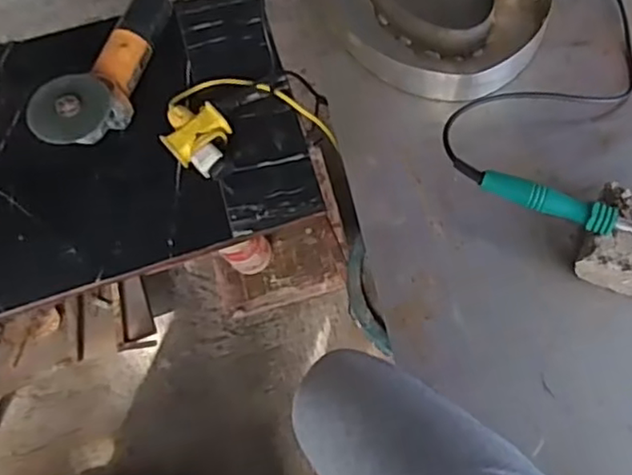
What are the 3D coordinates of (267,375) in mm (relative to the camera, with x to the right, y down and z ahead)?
(-94, 297, 1435)

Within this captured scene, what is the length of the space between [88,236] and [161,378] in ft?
1.987

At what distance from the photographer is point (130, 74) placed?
3.093ft

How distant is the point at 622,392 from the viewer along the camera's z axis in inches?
22.57

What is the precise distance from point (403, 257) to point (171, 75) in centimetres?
50.4

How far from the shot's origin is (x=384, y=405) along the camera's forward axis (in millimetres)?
543

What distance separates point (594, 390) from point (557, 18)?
16.93 inches

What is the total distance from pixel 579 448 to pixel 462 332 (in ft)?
0.498

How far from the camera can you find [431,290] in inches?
25.17

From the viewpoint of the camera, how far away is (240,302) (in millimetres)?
1359

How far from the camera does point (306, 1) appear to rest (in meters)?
0.782

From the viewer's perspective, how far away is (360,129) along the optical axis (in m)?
0.710

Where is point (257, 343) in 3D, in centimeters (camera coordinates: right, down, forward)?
(-11.6, 22.8, 145.1)

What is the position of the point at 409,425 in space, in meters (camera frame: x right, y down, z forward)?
(0.079, 0.153, 0.524)

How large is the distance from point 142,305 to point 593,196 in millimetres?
989

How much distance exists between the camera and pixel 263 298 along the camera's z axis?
4.463ft

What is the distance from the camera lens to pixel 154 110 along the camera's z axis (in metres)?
0.962
